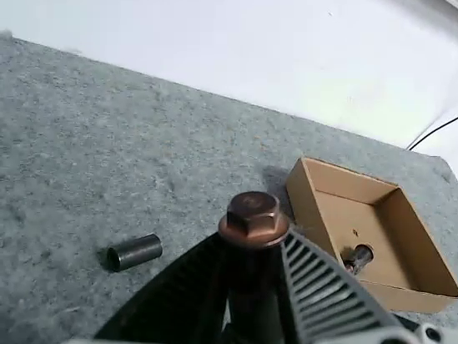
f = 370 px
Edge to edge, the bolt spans 0.02 m.
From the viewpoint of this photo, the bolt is 0.11 m away.
